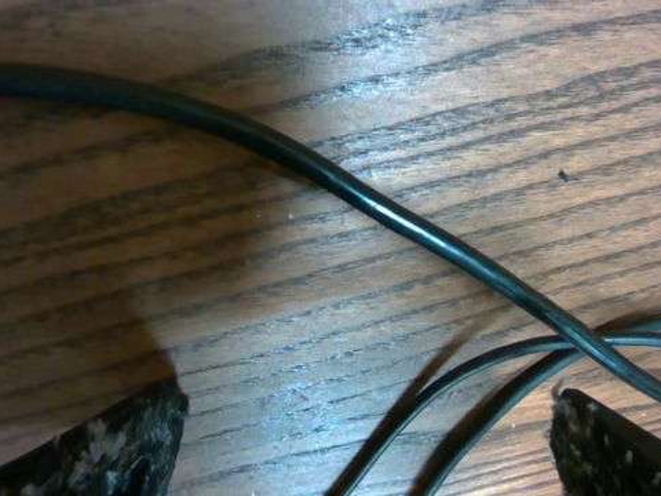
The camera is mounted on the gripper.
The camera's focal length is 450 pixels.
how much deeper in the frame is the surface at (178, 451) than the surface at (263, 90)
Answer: 2.0 cm
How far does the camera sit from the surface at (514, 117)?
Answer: 9.2 cm
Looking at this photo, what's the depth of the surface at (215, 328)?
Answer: 9.6 cm
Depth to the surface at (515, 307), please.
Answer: 10.7 cm
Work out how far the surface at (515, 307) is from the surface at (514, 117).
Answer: 4.6 cm
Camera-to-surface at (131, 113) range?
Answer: 8.1 cm
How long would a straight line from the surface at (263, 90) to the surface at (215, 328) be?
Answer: 4.9 cm
